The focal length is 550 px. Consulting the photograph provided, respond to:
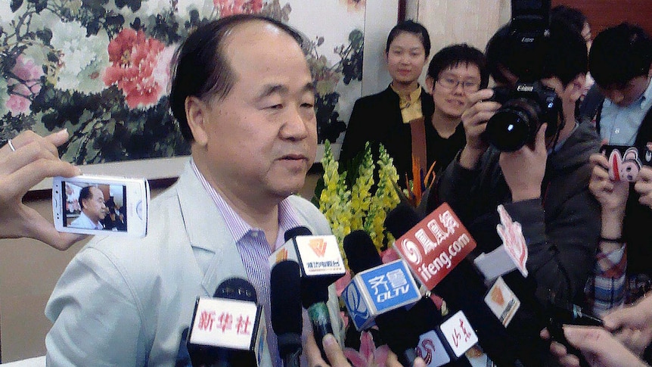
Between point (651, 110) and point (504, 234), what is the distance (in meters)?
1.23

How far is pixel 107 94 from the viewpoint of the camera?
81.4 inches

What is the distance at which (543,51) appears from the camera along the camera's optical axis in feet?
3.33

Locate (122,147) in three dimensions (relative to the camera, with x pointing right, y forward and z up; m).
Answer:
(-0.79, 2.15, 0.14)

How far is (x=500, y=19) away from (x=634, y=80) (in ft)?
5.67

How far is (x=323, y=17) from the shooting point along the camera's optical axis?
8.47 ft

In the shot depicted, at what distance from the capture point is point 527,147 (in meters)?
1.07

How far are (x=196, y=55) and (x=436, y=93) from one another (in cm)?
172

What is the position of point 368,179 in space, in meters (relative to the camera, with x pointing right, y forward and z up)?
(0.09, 1.11, 0.01)

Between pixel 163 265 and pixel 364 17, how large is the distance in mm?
2223

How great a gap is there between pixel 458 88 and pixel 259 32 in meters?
1.71

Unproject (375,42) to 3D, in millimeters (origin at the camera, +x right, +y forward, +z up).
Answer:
(252, 2805, 715)

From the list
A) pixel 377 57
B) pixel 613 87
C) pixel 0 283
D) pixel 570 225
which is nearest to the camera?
pixel 570 225

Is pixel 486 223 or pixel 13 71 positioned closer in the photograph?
pixel 486 223

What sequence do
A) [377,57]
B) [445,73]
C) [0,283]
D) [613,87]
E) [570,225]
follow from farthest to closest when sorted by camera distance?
1. [377,57]
2. [445,73]
3. [0,283]
4. [613,87]
5. [570,225]

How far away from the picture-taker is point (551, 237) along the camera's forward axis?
3.58 ft

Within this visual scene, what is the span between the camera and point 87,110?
2035mm

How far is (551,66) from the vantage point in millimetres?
1111

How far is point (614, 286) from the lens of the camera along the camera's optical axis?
1.08 m

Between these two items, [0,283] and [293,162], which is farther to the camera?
[0,283]

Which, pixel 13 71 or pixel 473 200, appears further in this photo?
pixel 13 71

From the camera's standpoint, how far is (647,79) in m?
1.64

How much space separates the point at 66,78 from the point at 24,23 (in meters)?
0.22
